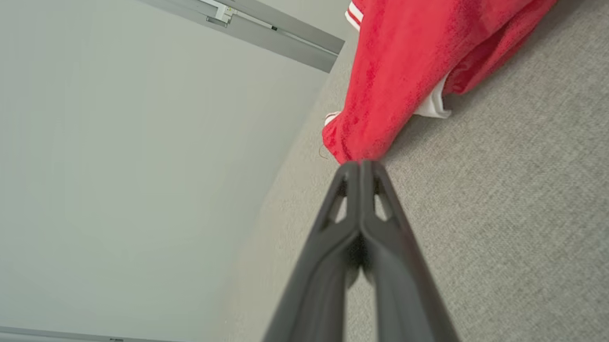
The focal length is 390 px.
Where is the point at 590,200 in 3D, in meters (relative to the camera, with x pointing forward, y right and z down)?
(0.123, 0.097, 0.011)

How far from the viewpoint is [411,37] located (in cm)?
17.5

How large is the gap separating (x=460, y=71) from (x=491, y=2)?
1.48 inches

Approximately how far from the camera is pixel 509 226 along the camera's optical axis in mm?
149

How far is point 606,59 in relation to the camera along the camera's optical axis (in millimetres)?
124

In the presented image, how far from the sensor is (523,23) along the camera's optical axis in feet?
0.493

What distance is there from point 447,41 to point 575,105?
0.186 ft

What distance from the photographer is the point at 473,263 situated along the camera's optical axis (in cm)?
16.2

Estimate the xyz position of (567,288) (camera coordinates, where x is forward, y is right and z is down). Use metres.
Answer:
(0.125, 0.089, 0.040)

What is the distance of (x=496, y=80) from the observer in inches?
6.61

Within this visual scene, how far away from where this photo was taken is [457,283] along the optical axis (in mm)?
168

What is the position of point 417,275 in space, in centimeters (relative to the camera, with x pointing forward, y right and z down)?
(6.6, 1.9, 1.8)

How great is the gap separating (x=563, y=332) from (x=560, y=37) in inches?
4.35

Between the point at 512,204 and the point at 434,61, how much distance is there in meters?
0.071

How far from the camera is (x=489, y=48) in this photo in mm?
165

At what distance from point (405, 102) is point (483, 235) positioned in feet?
0.241

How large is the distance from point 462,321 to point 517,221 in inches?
1.95

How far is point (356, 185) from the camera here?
0.091 m
